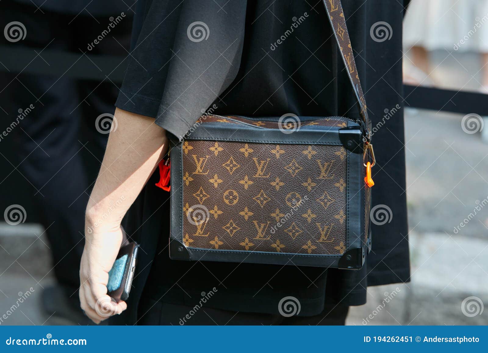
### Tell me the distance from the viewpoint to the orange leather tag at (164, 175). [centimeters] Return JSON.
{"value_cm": 92.7}

